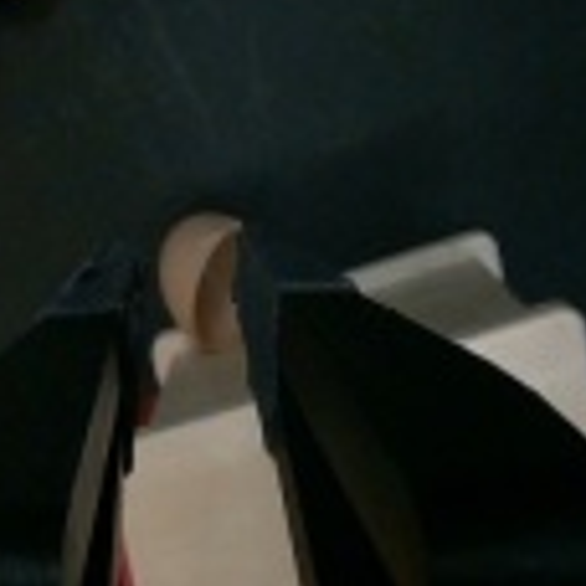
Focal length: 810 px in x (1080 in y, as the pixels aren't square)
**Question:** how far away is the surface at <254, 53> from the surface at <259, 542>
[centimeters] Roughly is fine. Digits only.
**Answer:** 16

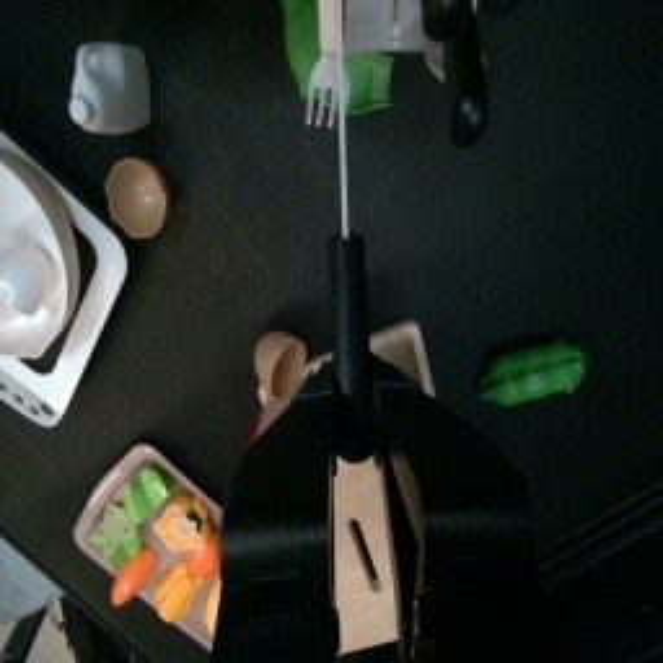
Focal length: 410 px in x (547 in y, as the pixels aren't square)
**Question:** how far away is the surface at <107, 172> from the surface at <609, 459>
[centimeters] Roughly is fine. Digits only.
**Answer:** 48

